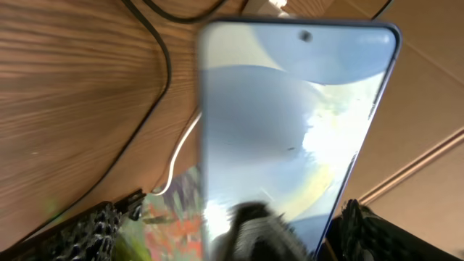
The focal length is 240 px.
(1) Give me the side offset to the phone located at column 295, row 72, measured from the fingertips.
a) 1 inch to the left
b) 1 inch to the right
Solution: b)
(2) Please tell me the depth of the phone located at column 295, row 72 as seen from the camera.
a) 10 inches
b) 7 inches
c) 5 inches
d) 3 inches
Solution: d)
